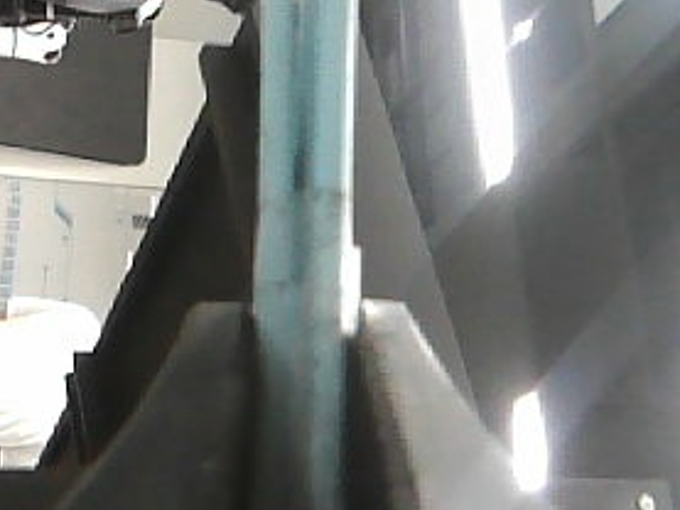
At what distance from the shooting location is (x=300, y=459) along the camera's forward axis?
3.98 inches

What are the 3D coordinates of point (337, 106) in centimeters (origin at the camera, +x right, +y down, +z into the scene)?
(0.0, -1.3, 10.8)

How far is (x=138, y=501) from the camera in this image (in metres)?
0.08

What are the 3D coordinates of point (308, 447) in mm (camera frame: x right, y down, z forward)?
(-3, 16, 101)

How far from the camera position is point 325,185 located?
0.11 m

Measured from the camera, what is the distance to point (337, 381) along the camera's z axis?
0.381 ft

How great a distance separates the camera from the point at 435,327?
1091mm

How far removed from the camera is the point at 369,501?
4.02 inches

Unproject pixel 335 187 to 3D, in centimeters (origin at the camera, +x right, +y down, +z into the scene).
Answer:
(0.0, -0.6, 11.1)

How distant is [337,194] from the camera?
0.364ft

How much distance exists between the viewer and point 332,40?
105 mm

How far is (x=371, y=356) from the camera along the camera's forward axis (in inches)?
4.29
